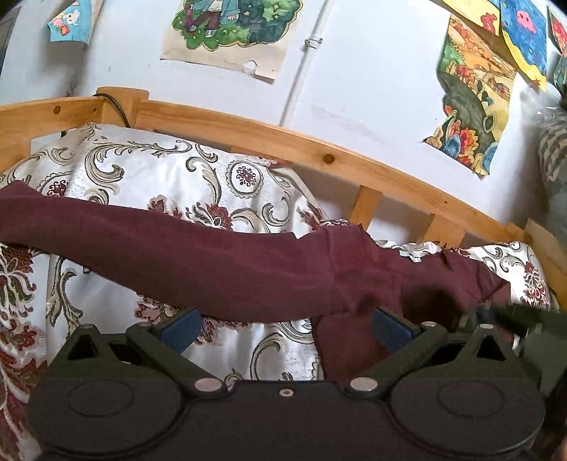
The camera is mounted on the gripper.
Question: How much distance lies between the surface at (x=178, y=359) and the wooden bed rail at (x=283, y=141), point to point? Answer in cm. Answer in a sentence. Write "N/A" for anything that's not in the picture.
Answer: Measured in 3D, the distance from the surface at (x=178, y=359) to the wooden bed rail at (x=283, y=141) is 44.7 centimeters.

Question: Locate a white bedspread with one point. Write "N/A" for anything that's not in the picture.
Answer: (x=149, y=177)

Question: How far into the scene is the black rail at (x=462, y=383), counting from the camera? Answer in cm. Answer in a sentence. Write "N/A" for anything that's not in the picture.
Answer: N/A

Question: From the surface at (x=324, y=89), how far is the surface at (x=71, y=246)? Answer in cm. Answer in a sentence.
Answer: The direct distance between the surface at (x=324, y=89) and the surface at (x=71, y=246) works out to 51.1 centimeters.

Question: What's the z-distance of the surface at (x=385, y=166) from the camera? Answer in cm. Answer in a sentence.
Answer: Measured from the camera, the surface at (x=385, y=166) is 48.4 centimeters away.

